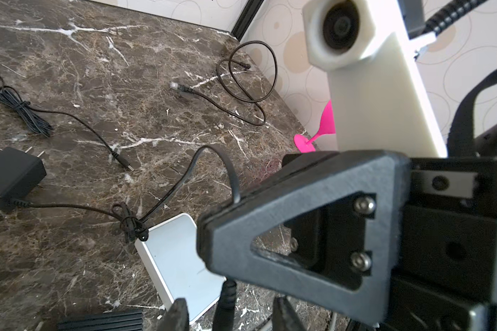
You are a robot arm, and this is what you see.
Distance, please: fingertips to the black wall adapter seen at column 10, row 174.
approximately 9.6 inches
